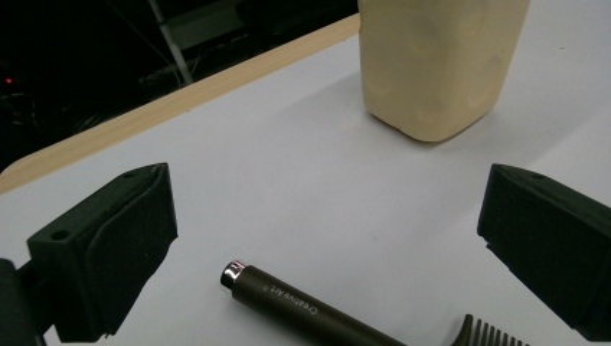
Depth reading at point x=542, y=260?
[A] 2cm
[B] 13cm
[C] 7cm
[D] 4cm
C
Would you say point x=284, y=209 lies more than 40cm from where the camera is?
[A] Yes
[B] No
B
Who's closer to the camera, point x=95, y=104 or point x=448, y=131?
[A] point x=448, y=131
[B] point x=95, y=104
A
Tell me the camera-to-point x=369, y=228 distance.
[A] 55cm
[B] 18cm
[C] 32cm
B
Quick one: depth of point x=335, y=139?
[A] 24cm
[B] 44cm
A
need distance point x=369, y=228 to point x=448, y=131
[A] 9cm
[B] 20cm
A
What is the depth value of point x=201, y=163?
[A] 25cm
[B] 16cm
A
